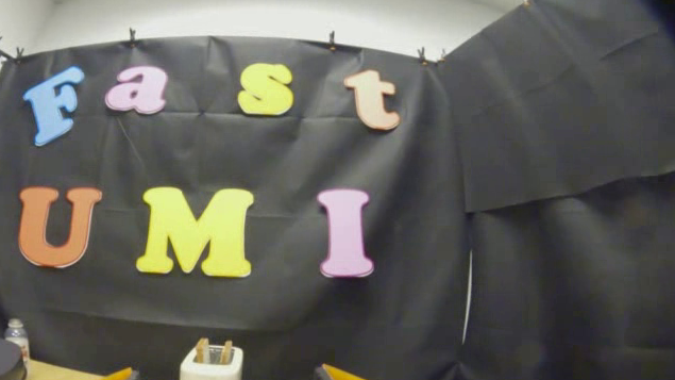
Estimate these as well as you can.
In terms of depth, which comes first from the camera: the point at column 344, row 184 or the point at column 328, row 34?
point at column 344, row 184
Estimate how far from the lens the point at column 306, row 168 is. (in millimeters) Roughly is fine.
1121
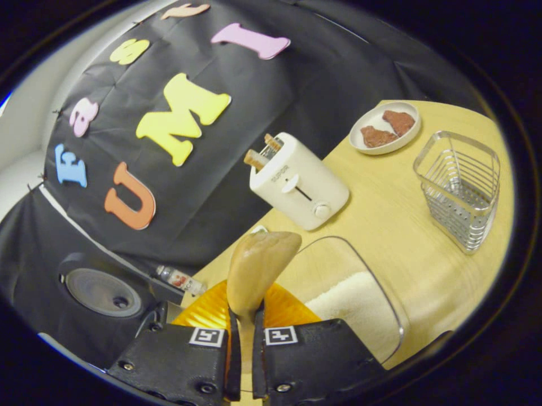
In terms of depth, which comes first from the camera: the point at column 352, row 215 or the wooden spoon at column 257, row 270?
wooden spoon at column 257, row 270
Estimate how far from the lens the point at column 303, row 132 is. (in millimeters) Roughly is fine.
581
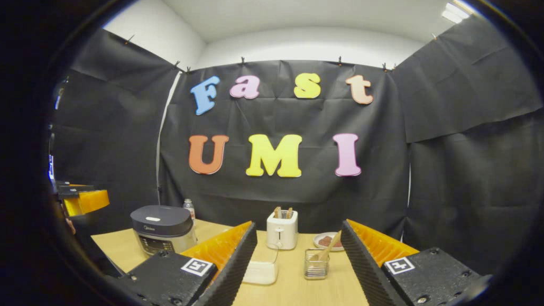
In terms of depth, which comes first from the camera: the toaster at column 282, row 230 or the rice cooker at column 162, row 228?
rice cooker
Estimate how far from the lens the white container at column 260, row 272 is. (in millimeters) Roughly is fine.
394
